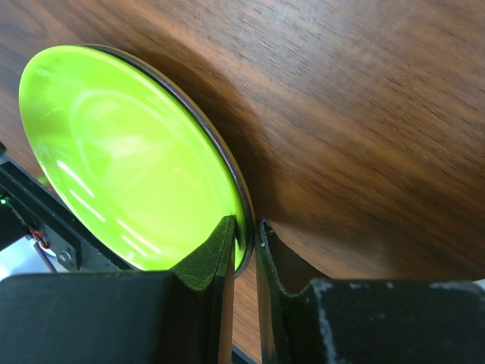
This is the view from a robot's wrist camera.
### Work out how far the gripper fingertips are from the lime green plate at 129,160. [centimetres] No need to be exact.
about 8 cm

